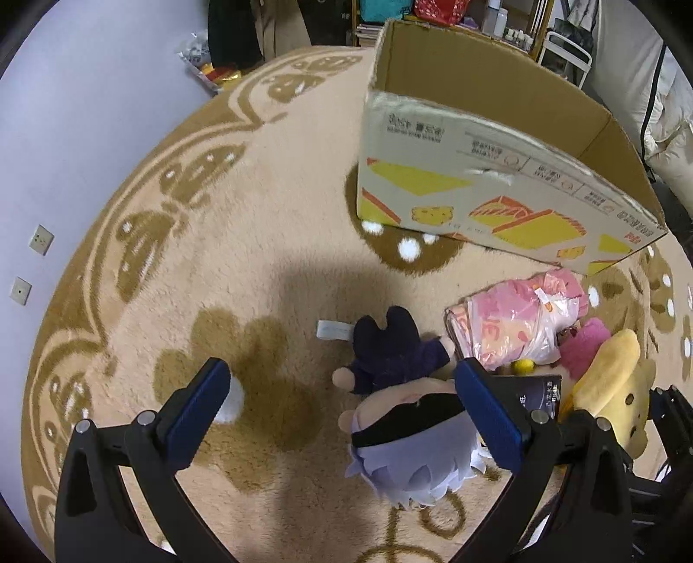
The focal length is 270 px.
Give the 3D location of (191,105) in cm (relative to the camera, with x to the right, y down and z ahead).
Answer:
(-64.6, -75.6, 81.4)

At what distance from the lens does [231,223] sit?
0.196 metres

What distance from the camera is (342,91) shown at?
0.272m

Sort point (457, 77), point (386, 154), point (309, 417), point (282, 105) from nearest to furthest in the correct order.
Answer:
point (386, 154)
point (309, 417)
point (457, 77)
point (282, 105)

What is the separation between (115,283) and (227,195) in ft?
0.465

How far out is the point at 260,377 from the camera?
15.5 cm

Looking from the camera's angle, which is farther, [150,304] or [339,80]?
[339,80]

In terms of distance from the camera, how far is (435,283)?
0.587ft

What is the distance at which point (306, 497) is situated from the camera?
12.6cm

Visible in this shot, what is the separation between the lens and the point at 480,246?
0.188 meters

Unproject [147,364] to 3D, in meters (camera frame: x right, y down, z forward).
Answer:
(-0.146, 0.061, 0.154)

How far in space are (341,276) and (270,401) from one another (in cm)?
9.3

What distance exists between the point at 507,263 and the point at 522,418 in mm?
156

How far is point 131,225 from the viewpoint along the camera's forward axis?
210 millimetres

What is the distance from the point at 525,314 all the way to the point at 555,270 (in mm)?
64

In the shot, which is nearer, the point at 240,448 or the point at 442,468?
the point at 442,468

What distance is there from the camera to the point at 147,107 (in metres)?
0.634

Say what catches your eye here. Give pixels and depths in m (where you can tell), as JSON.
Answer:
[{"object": "purple wall", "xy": [65, 129]}, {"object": "tan flower-pattern rug", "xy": [216, 259], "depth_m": 0.186}]
